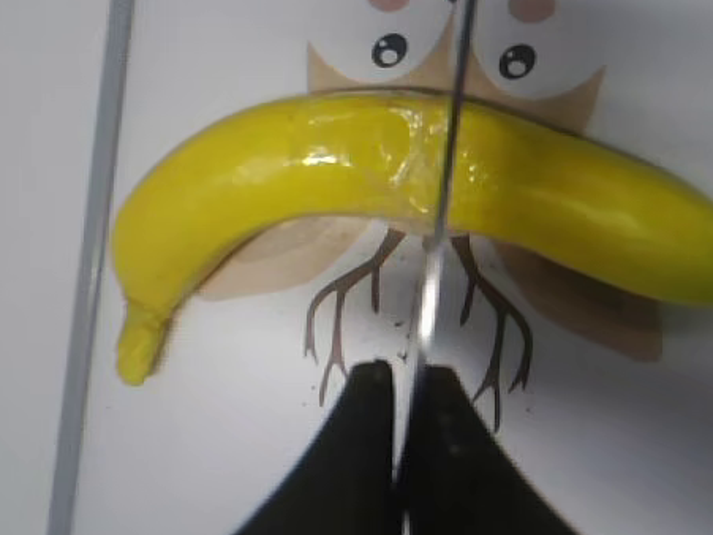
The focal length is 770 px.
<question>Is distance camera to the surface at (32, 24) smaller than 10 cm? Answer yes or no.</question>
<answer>No.</answer>
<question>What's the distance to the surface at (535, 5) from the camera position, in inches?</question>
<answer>Somewhere near 8.3 in.</answer>
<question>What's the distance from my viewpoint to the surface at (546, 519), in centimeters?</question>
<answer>That's 7.9 cm.</answer>
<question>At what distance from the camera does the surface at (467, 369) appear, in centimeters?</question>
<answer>Roughly 22.8 cm.</answer>
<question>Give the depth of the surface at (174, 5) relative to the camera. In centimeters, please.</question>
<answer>About 22.8 cm.</answer>
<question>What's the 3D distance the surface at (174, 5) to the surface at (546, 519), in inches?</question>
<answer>About 7.7 in.</answer>
